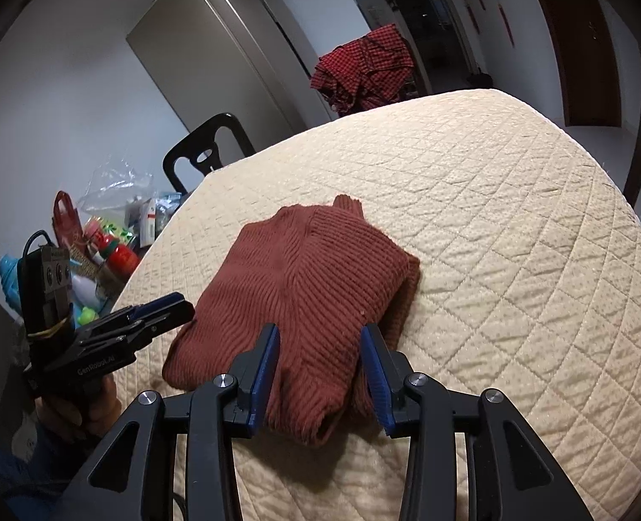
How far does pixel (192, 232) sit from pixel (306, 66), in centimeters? 128.9 centimeters
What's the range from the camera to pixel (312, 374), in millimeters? Approximately 123 millimeters.
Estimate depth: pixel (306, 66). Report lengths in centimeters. It's roughly 119.1 centimeters from the lens.
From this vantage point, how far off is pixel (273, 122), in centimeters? 107.8 centimeters, roughly.
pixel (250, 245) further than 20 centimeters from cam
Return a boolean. true
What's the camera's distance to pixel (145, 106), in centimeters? 92.5 centimeters, roughly.
